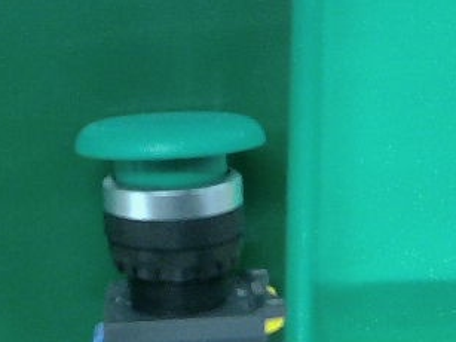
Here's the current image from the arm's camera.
1. Need the green round-capped plastic button at column 159, row 150's length.
a: 4 cm b: 2 cm c: 1 cm
a
